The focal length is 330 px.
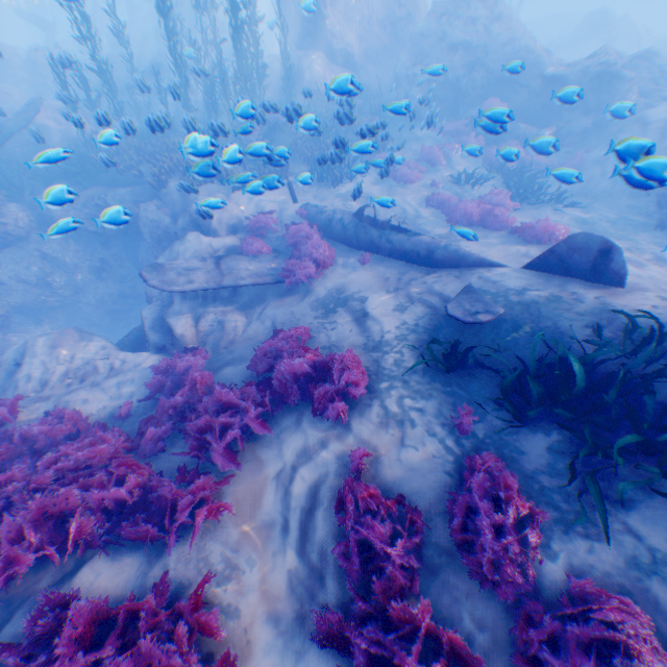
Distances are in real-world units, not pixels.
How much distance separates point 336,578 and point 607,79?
22.0 m

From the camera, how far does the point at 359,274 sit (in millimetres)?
9508

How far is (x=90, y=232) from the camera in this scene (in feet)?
46.6

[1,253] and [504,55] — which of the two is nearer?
[1,253]

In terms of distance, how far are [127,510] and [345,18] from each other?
25.7 meters

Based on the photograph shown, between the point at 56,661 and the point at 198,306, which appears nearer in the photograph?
the point at 56,661

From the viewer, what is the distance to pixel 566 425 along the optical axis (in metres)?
4.28

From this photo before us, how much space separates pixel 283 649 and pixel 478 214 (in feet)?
40.3

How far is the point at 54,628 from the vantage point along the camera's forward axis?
327cm

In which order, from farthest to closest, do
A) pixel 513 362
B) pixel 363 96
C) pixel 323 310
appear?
1. pixel 363 96
2. pixel 323 310
3. pixel 513 362

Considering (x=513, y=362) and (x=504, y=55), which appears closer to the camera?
(x=513, y=362)

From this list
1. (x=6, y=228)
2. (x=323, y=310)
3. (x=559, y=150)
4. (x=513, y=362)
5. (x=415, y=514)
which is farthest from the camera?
(x=559, y=150)

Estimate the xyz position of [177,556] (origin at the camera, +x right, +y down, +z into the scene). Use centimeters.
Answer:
(-199, 285, 427)

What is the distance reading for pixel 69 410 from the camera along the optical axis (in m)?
6.79

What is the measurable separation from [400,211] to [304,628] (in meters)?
13.1

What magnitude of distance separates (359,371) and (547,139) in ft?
24.8

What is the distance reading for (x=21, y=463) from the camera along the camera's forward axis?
200 inches

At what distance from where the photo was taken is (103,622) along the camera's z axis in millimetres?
3600

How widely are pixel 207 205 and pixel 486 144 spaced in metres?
15.7

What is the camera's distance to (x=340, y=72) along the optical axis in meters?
19.9

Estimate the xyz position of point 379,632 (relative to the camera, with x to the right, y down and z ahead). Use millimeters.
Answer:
(466, 3002, 3354)

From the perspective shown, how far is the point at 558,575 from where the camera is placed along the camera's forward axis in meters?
3.61

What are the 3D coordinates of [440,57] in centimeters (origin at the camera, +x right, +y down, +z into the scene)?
(589, -1520, 1839)
